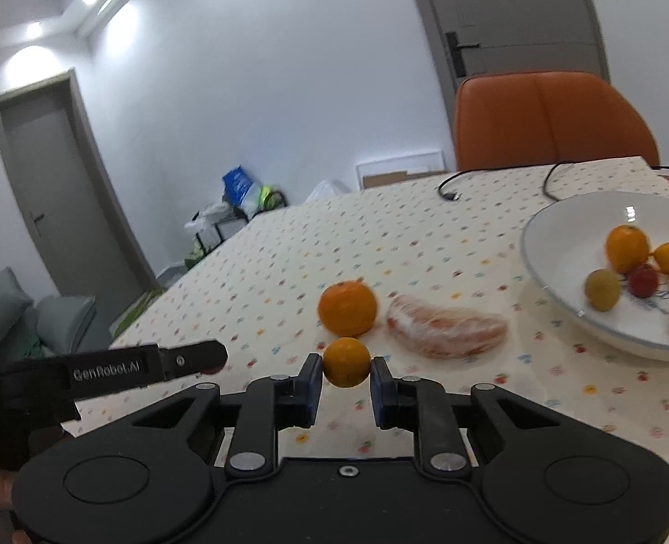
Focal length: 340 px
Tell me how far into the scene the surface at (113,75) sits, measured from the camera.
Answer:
~1890 mm
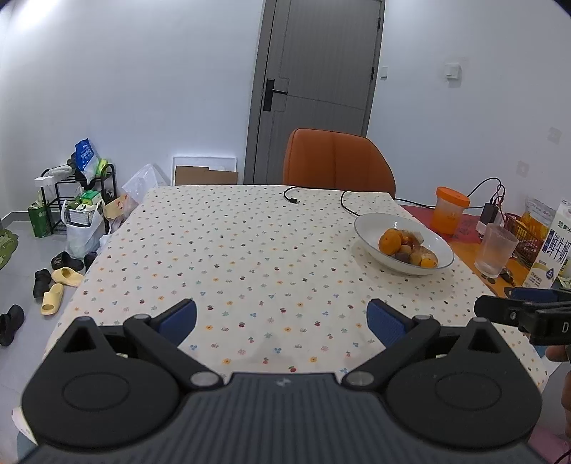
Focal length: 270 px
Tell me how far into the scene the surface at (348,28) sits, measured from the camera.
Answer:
~1450 mm
